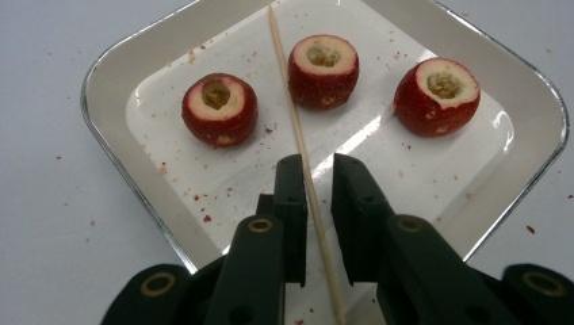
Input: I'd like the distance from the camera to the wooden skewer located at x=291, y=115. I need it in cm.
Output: approximately 12.8 cm
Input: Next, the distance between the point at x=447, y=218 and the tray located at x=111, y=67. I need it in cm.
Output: approximately 14.9 cm
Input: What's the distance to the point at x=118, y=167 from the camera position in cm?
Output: approximately 10.0 cm
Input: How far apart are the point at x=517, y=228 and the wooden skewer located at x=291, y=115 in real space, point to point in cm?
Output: approximately 10.0 cm
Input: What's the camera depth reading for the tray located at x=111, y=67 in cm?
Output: approximately 12.2 cm
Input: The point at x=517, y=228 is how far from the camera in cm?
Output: approximately 11.3 cm
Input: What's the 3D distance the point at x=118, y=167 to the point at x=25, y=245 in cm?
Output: approximately 5.1 cm
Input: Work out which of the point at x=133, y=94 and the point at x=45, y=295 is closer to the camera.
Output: the point at x=45, y=295
